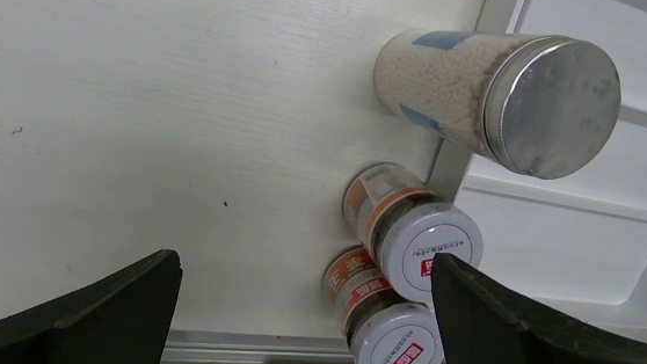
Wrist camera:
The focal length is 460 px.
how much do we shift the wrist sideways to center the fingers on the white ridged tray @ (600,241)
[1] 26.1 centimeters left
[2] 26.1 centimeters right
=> [2] 26.1 centimeters right
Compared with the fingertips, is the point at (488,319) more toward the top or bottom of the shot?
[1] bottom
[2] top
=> [1] bottom
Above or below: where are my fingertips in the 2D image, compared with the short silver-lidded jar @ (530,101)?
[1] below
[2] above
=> [1] below
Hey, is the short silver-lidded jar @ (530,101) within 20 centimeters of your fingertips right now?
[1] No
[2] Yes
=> [2] Yes
